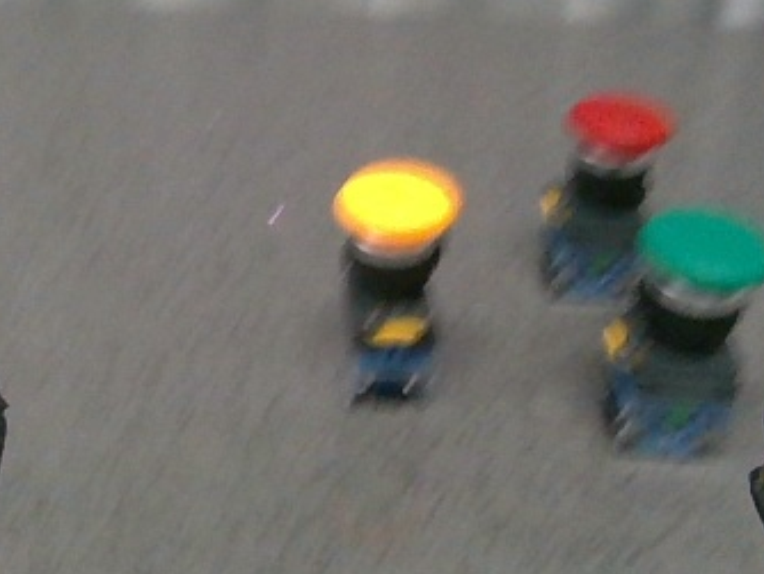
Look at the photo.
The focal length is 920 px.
Q: For alignment with the green-capped button, is a rightward move of the end effector required? Return a boolean.
A: true
Q: For alignment with the yellow cap, is a rightward move of the end effector required? Return a boolean.
A: true
Q: How far forward is the green-capped button, measured from the fingertips along where the gripper points (centimetres)?
A: about 14.4 centimetres
Q: how far ahead along the gripper direction is the yellow cap
Give it in centimetres.
A: about 17.4 centimetres
